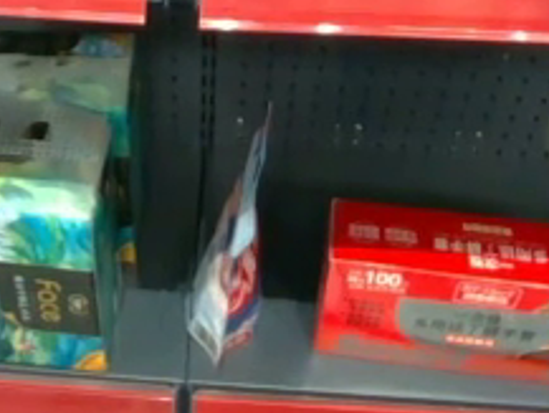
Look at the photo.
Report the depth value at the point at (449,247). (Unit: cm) Its depth is about 64.9 centimeters.
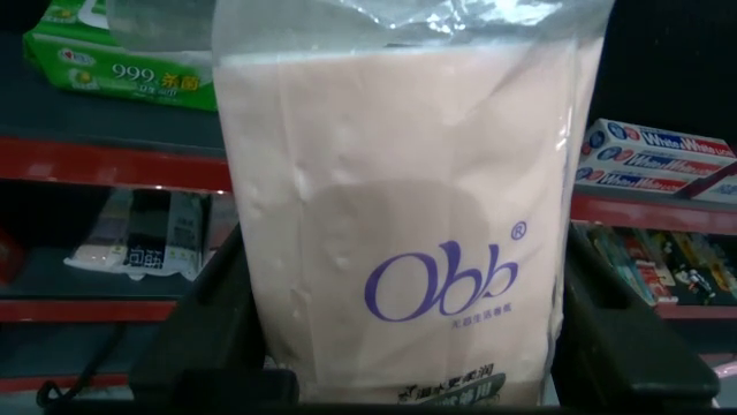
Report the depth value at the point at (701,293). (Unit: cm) Its depth is about 71.4 centimeters.
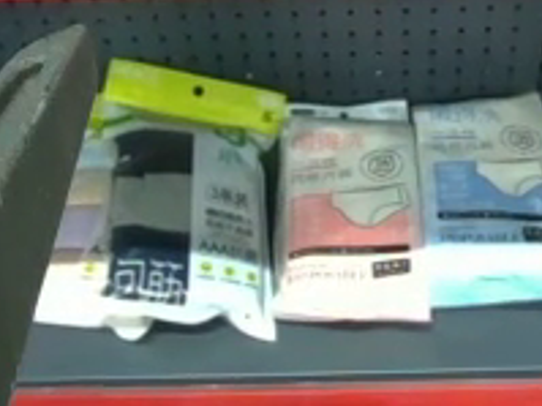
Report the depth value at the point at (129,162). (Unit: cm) Its depth is about 75.3 centimeters.
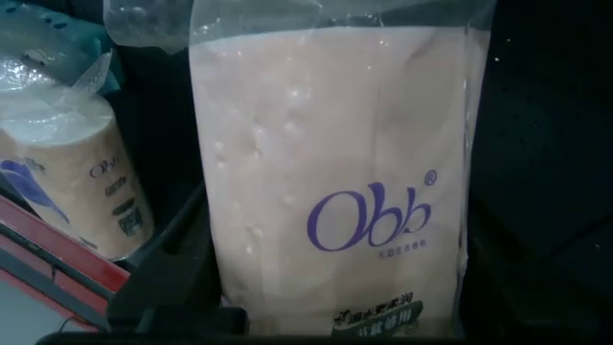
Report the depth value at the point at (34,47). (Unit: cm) Its depth is about 29.1 centimeters.
